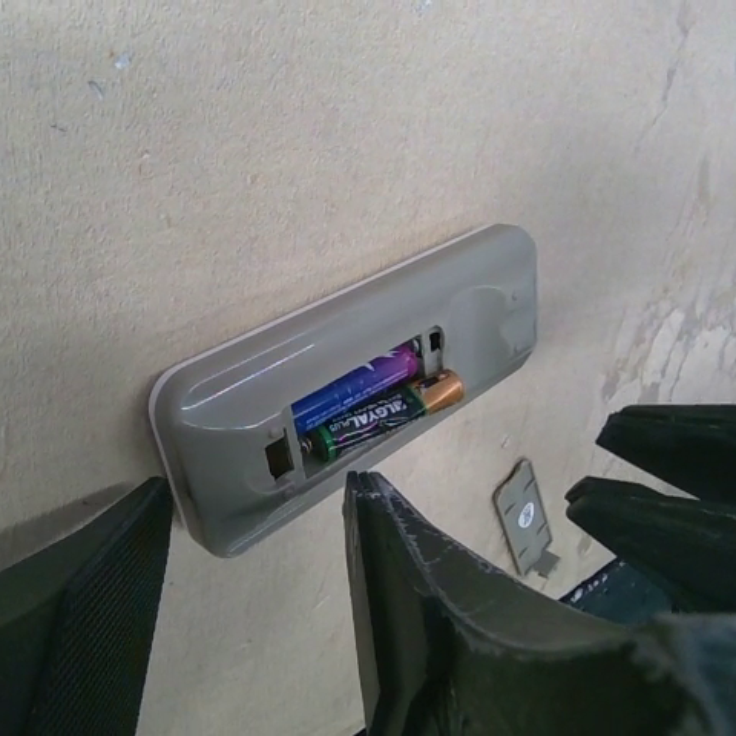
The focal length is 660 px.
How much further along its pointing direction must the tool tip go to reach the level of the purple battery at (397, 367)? 3.5cm
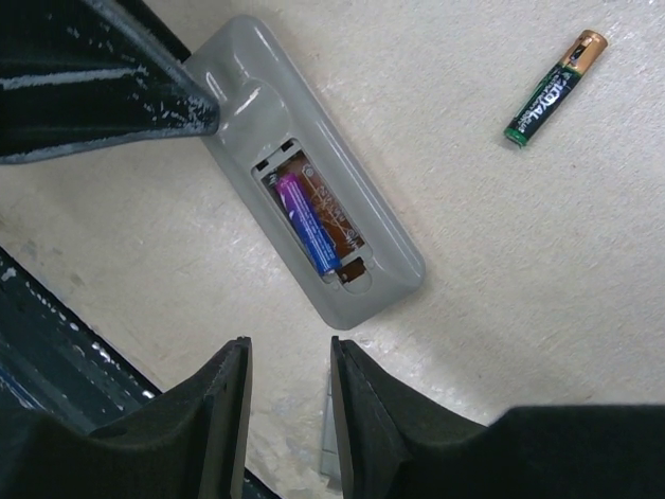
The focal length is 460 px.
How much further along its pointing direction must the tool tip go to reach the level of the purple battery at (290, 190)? 6.4cm
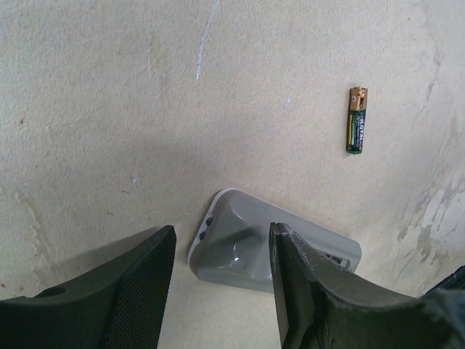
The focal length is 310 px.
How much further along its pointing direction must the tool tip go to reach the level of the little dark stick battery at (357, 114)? 8.1cm
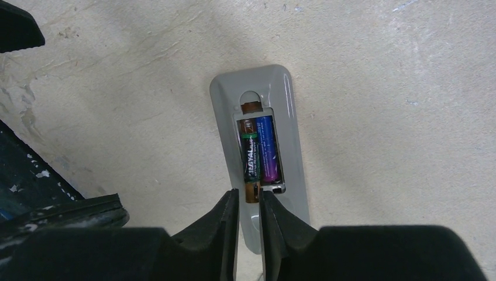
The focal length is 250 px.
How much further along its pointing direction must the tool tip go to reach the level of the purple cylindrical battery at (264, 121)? 2.9cm
